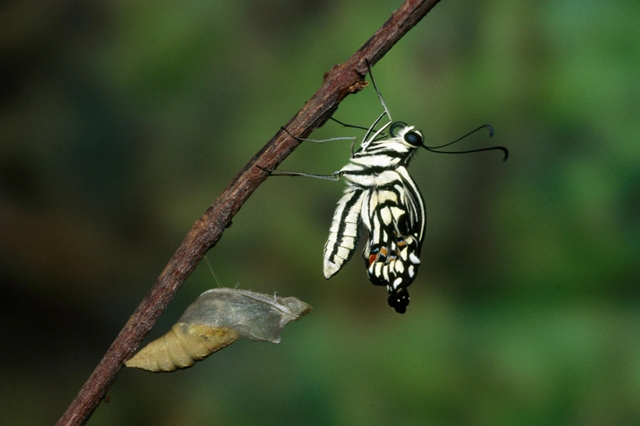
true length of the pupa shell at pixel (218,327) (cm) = 2.9
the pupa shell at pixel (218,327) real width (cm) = 0.9
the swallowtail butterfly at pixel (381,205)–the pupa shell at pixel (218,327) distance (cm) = 3.6
